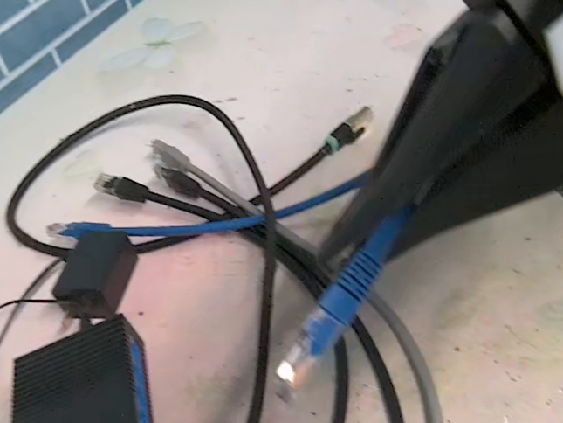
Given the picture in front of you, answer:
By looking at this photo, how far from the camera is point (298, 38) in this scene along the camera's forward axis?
0.59 m

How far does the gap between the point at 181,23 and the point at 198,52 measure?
75mm

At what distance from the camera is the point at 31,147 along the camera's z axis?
53.5 centimetres

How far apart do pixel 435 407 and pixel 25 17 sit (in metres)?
0.57

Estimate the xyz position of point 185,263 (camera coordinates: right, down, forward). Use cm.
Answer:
(-6.5, 3.5, 39.0)

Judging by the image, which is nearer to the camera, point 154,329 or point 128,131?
point 154,329

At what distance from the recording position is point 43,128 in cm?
55.9

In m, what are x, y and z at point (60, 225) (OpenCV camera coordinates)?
(-0.167, 0.013, 0.442)

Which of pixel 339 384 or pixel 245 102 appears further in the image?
pixel 245 102

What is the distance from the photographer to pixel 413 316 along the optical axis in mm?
323

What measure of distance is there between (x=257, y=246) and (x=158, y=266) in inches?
2.67

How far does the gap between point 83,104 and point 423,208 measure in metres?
0.47

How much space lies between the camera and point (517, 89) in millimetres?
152

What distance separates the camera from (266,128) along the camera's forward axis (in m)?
0.49

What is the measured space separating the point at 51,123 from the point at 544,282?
0.45 meters

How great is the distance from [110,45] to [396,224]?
1.821 ft

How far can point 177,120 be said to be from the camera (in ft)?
1.71

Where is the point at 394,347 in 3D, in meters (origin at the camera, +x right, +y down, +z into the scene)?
(0.060, 0.070, 0.309)

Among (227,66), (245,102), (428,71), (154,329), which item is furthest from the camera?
(227,66)

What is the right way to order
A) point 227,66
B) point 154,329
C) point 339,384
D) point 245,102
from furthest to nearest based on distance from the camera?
point 227,66 > point 245,102 > point 154,329 > point 339,384

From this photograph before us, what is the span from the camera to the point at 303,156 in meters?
0.45

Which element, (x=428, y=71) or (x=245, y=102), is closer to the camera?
(x=428, y=71)

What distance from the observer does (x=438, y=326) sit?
31.4cm
